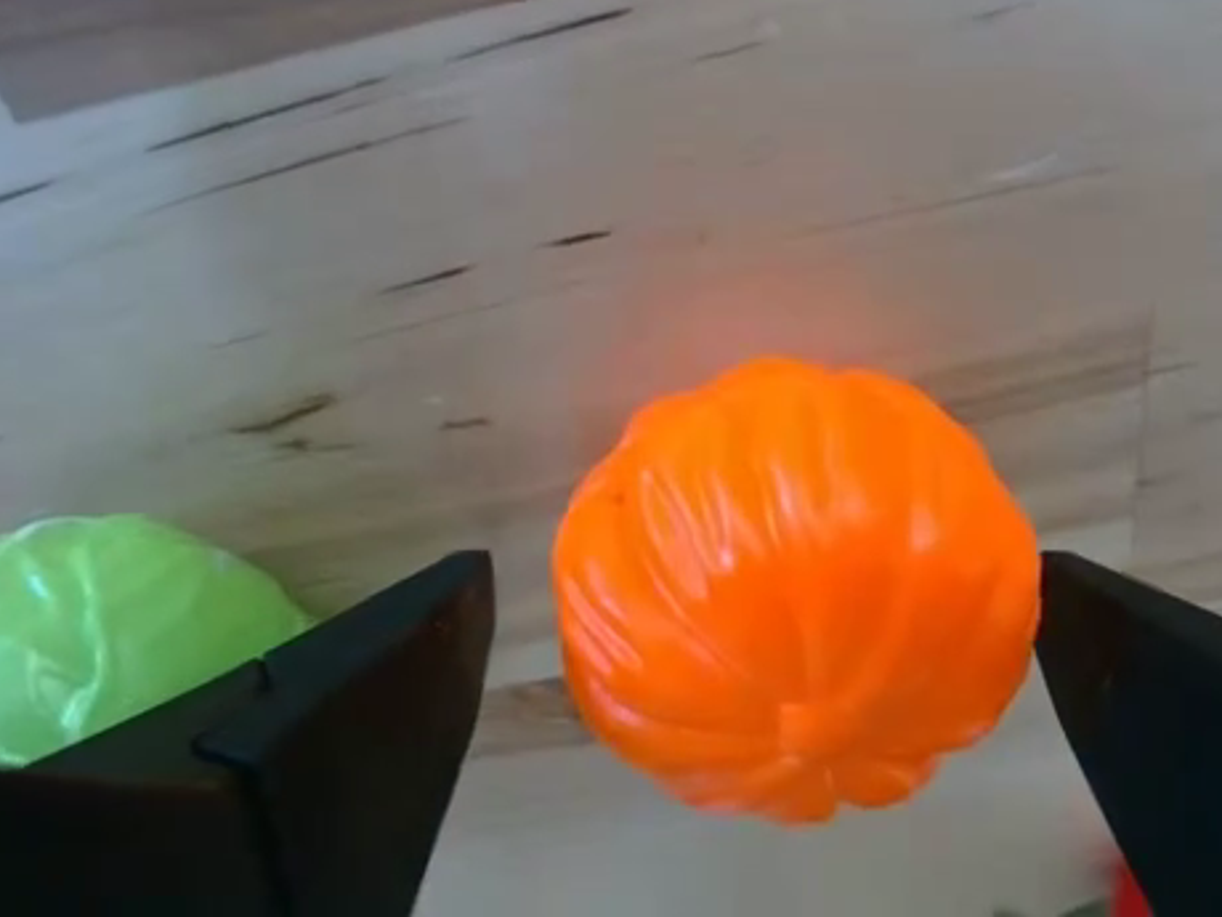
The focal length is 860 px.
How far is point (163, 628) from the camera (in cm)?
8.6
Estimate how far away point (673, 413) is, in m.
0.089
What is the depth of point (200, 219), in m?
0.089
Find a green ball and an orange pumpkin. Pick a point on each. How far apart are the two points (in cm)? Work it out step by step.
Green ball: at (86, 615), depth ≈ 8.3 cm
Orange pumpkin: at (798, 554), depth ≈ 7.6 cm
Offset across the image ≈ 6.9 cm
Depth offset = 8.3 - 7.6 = 0.7 cm
Straight-line distance = sqrt(offset across the image^2 + depth offset^2) = sqrt(6.9^2 + 0.7^2) = 6.9 cm
